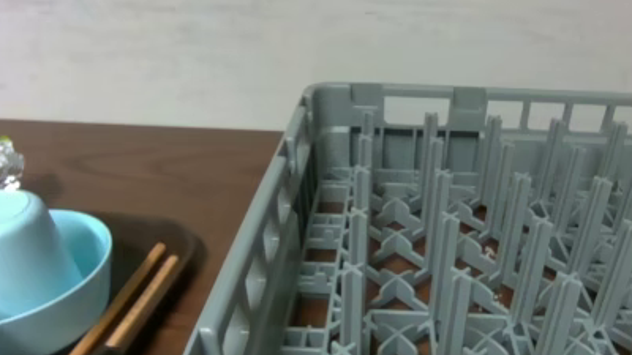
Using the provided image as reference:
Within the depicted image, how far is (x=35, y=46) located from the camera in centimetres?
63.5

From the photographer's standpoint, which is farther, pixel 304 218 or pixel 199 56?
pixel 199 56

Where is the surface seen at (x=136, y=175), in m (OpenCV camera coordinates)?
(-0.178, -0.001, 0.539)

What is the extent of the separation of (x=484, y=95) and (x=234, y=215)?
250 mm

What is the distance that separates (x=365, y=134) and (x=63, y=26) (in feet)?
1.249

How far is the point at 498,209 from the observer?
429mm

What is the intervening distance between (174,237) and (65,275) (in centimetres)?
12.0

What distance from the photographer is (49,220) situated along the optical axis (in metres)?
0.313

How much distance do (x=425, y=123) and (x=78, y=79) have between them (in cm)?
42.9

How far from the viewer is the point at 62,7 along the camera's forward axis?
60.8 centimetres

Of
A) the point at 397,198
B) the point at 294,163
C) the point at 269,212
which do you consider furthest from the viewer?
the point at 397,198

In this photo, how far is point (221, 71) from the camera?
612mm

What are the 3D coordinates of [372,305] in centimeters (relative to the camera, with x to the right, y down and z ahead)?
(3.8, 8.5, 33.5)

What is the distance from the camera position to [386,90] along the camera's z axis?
1.523ft

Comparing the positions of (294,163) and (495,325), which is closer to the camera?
(495,325)

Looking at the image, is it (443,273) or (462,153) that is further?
(462,153)

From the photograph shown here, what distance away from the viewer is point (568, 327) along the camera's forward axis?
0.807 ft

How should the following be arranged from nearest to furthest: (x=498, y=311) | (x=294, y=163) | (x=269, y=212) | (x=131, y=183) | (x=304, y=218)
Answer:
(x=269, y=212), (x=498, y=311), (x=294, y=163), (x=304, y=218), (x=131, y=183)

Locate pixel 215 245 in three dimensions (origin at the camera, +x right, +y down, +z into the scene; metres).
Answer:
(-0.080, 0.056, 0.426)

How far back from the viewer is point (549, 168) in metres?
0.437

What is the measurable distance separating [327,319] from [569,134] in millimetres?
286

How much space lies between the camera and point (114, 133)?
63.9 cm

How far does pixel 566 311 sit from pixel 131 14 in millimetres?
542
